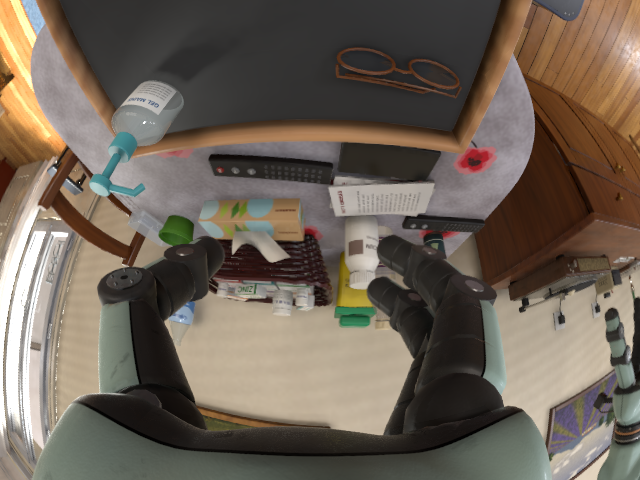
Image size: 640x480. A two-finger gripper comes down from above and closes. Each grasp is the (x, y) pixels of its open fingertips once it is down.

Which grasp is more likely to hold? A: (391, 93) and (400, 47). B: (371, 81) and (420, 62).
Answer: A

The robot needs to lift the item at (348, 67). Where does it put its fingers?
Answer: [[393, 91], [402, 49]]

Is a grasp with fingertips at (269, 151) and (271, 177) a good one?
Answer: Yes

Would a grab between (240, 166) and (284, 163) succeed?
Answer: No

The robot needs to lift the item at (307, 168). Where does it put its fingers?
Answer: [[268, 181], [272, 146]]

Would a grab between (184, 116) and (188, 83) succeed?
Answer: No

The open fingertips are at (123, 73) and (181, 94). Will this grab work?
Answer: No

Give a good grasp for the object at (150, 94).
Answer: [[129, 83], [172, 106]]

